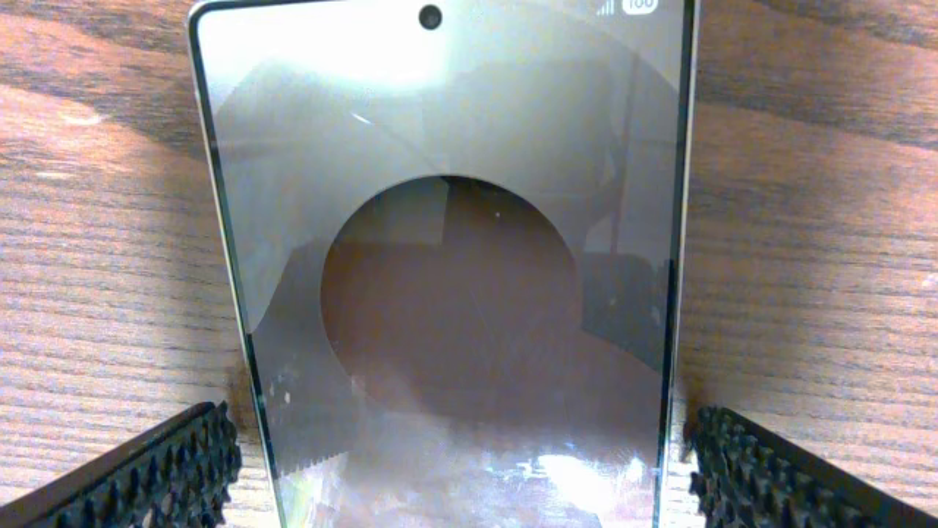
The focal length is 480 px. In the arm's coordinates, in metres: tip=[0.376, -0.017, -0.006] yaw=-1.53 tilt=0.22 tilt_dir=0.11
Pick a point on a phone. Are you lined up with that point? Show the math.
Phone: pixel (446, 264)
Spot straight below the gripper: (468, 424)
Gap right in the picture ≈ -0.004 m
Gap up in the picture ≈ 0.034 m
Picture right, in the arm's axes = (cos(yaw), sin(yaw)) = (cos(-1.53), sin(-1.53)) = (0.041, -0.999)
Picture up, in the arm's axes = (-sin(yaw), cos(yaw)) = (0.999, 0.041)
Move = gap right × picture right + gap up × picture up = -0.004 × (0.041, -0.999) + 0.034 × (0.999, 0.041) = (0.034, 0.005) m
Goal = tip + move = (0.376, -0.017) + (0.034, 0.005) = (0.410, -0.012) m
Distance to move = √(0.034² + 0.005²) = 0.034 m
Lined up (within 0.02 m)? 0.034 ≥ 0.02, so no
